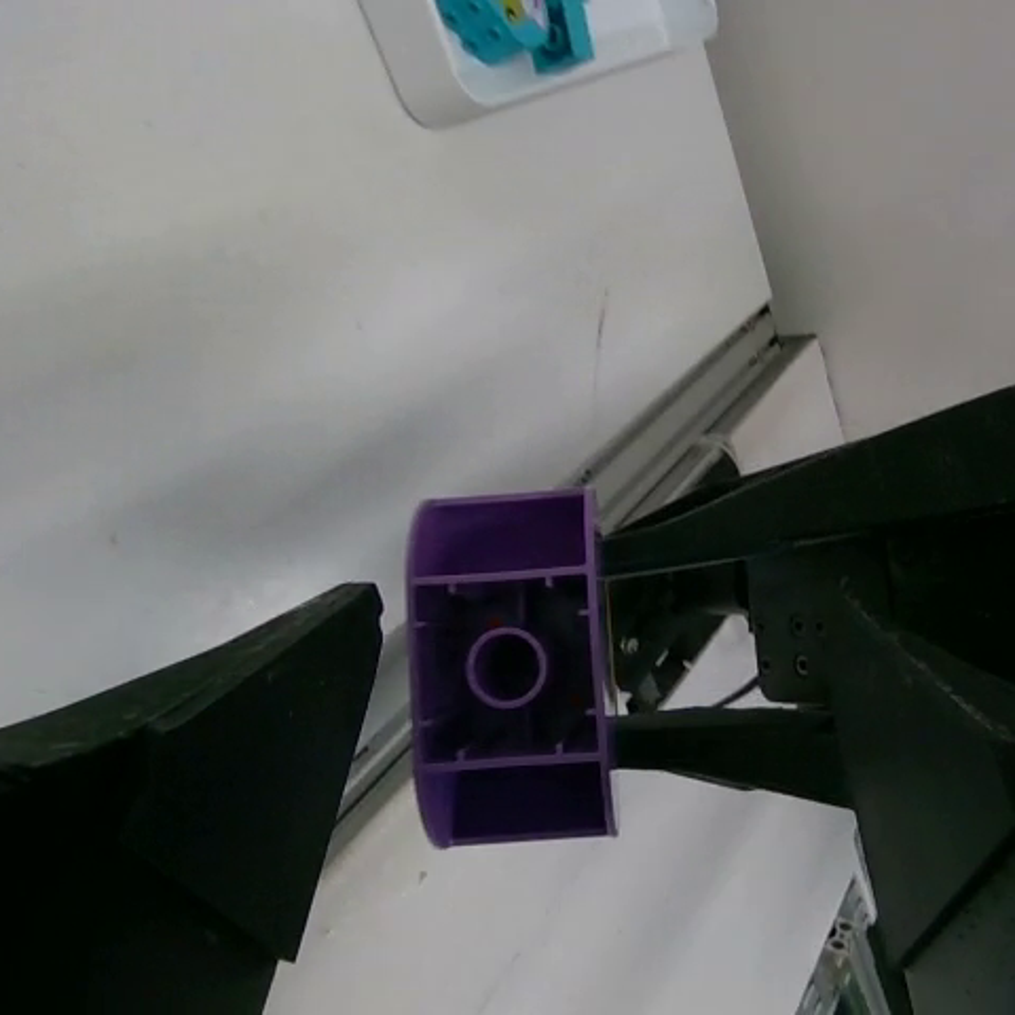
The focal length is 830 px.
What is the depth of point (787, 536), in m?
0.169
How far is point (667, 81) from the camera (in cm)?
59.5
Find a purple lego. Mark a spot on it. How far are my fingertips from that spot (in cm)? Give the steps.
Where the fingertips would meet: at (596, 608), depth ≈ 14.9 cm
Purple lego: at (500, 571), depth ≈ 14.4 cm
Forward = object depth - fingertip depth = 14.4 - 14.9 = -0.5 cm
Right of the fingertips ≈ -1.6 cm
Down from the fingertips ≈ -0.7 cm
Total distance = √(forward² + right² + down²) = √((-0.5)² + (-1.6)² + (-0.7)²) = 1.8 cm
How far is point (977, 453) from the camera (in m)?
0.150
